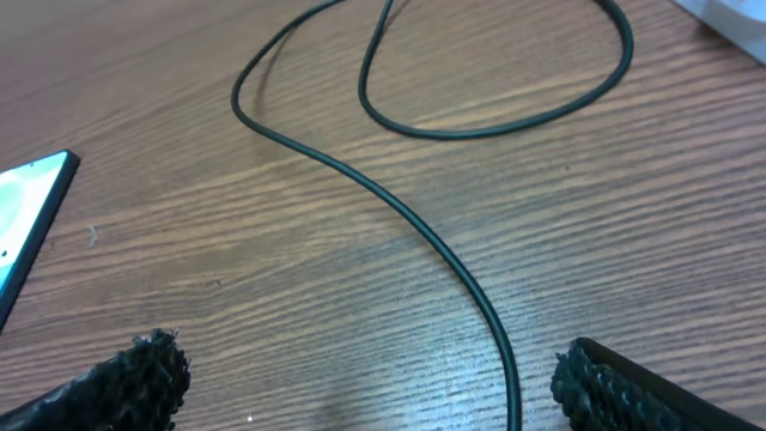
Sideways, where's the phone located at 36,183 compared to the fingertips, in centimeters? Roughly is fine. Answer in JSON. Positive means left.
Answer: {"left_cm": 26}
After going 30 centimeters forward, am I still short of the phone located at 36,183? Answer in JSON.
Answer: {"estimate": false}
